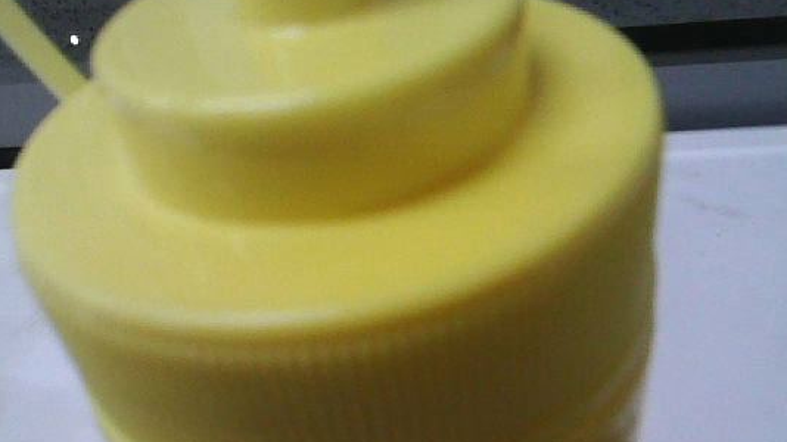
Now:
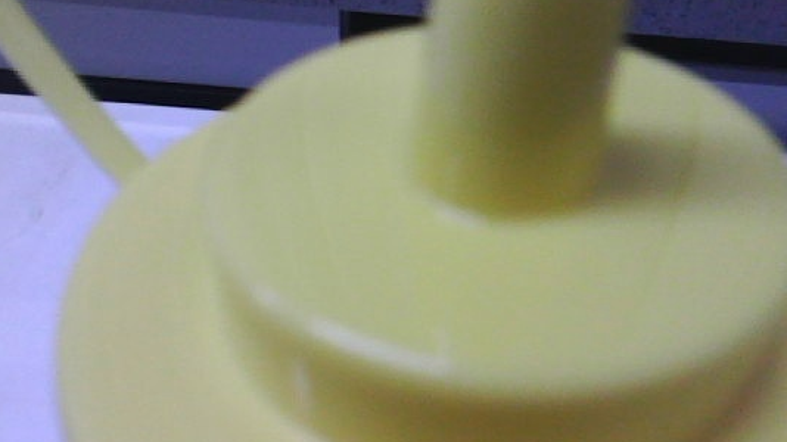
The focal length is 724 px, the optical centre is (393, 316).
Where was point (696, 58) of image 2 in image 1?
[699, 42]
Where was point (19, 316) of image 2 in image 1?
hidden
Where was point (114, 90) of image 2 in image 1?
hidden
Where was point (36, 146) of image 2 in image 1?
hidden
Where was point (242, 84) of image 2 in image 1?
hidden
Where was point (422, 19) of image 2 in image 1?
hidden
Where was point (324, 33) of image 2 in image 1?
hidden
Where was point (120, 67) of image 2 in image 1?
hidden
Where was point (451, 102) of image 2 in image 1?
out of view
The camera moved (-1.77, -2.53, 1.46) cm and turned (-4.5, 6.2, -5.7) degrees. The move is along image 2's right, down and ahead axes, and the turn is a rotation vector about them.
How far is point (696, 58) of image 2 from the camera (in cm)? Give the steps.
Same point in image 1: (699, 42)
Lens distortion: small
Corrected for the turn = (699, 42) rotated by (4.5, -6.2, 5.7) degrees = (646, 16)
Shift in x = 646 - 696 = -50 px
Pixels from centre = 646 - 393 = 253 px
Depth = (focal length * move right - pixels from centre * move ahead) / shift = (724 * (-1.77) - 253 * 1.46) / (-50) = (-1281.48 - 369.38) / (-50) = -1650.86 / (-50) = 33.0 cm
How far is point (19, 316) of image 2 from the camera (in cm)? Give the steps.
Same point in image 1: hidden, so can't triangulate
Estimated depth: about 26.6 cm
